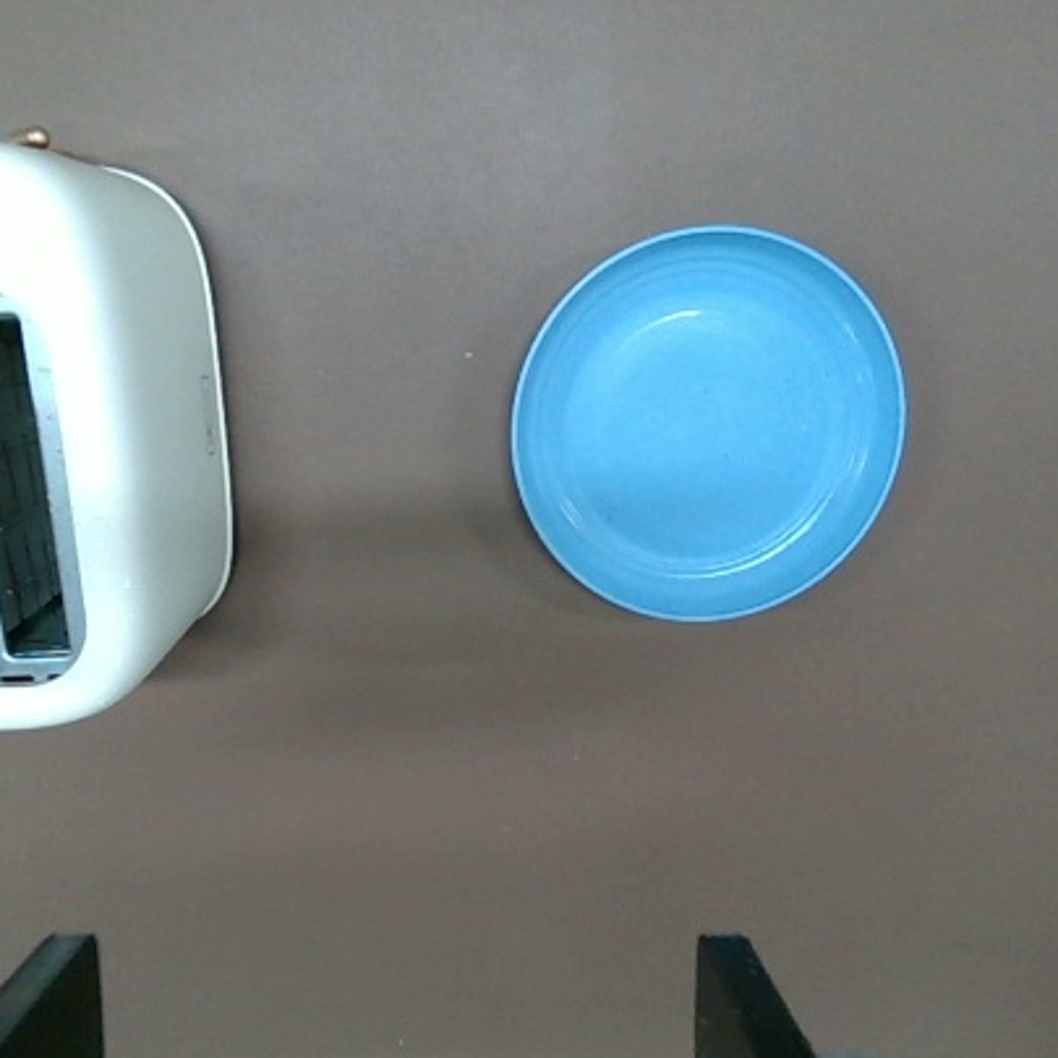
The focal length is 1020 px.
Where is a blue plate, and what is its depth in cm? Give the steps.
Position in the image: (709, 398)
Endpoints: (566, 566), (852, 279)
Span in pixels = √((852 - 566)² + (566 - 279)²) = 405 px
Real span ≈ 19.8 cm
Depth = focal length × real span / span in pixels = 1020 × 19.8 / 405 = 49.9 cm
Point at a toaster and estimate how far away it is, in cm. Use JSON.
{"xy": [35, 275], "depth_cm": 35.3}
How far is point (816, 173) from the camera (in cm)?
49.6
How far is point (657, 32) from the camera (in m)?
0.478
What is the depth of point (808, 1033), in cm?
62.9
